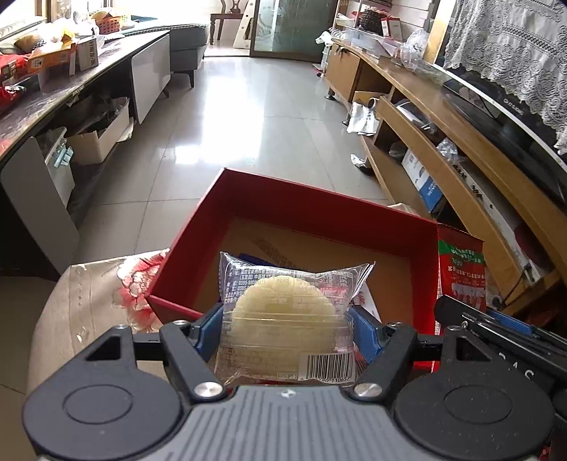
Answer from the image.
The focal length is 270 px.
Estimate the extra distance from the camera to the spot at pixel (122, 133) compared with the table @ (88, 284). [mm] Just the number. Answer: 483
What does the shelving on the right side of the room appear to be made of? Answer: Wood, by its appearance
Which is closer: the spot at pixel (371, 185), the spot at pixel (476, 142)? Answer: spot at pixel (476, 142)
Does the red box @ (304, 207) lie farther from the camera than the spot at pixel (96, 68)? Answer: nope
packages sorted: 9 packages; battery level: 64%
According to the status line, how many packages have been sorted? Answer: According to the status line, 9 packages have been sorted.
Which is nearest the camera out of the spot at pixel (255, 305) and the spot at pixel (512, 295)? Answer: spot at pixel (255, 305)
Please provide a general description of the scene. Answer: A black gripper holds a clear plastic package containing something round and pale, with an open box behind it. The setting is an indoor room with a tiled floor, a long counter on the left and cluttered shelving on the right. Light is reflected on the floor in the background.
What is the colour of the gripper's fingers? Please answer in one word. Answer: Black
